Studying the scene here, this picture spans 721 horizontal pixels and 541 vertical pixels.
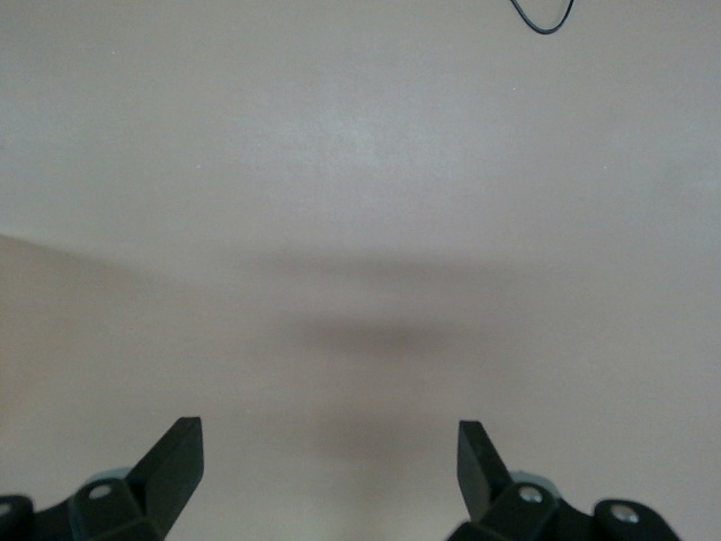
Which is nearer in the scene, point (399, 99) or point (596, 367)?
point (399, 99)

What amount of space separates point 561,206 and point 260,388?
1.490 ft

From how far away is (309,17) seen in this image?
0.52 meters

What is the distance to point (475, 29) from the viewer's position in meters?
0.53

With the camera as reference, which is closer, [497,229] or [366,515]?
[497,229]

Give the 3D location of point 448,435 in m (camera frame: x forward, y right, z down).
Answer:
(0.670, 0.122, 0.252)

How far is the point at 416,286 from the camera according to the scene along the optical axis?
0.58 meters

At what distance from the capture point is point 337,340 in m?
0.59

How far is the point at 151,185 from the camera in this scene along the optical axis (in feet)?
1.81

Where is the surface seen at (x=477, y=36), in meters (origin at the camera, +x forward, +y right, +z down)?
(0.526, 0.128, -0.270)

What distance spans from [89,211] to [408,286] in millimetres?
408

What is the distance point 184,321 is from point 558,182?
50.6 centimetres

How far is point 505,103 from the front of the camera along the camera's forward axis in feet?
1.76

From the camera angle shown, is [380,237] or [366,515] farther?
[366,515]

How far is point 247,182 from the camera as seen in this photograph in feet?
1.81

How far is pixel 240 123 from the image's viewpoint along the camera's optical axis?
53.9cm

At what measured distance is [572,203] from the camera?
557mm

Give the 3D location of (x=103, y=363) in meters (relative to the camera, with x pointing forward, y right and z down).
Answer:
(0.594, -0.349, 0.127)

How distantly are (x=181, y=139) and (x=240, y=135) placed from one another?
0.07 m

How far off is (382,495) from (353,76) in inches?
21.85

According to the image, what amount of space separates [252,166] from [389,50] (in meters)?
0.21
